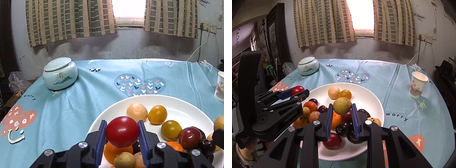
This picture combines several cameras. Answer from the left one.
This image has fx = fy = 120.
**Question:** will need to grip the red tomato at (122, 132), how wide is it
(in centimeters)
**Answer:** 3.2

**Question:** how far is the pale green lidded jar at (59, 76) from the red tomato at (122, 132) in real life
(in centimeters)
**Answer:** 32.3

